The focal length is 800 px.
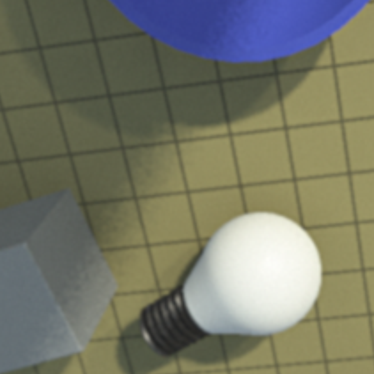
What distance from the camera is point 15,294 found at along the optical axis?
221 mm

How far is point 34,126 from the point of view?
0.783 ft

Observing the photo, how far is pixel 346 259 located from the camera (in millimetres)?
236

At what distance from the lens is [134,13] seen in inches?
7.62

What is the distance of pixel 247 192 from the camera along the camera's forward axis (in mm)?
234

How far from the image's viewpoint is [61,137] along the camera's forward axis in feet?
0.782

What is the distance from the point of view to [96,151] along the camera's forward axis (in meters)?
0.238
